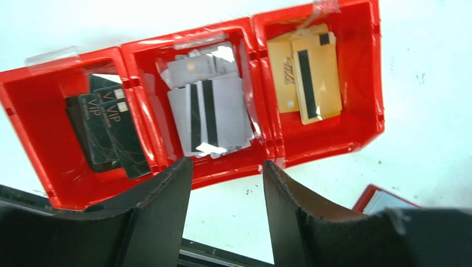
**Question:** Say whether the tan-gold credit card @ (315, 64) appears up or down from the red tray @ (292, 144) in the image.
**Answer:** Up.

**Question:** is the red tray @ (292, 144) on the right or left of the robot hand in this shot?
**Answer:** Right.

**Question:** Judging by the picture, is the gripper right of the tan-gold credit card or left of it?
**Answer:** Left.

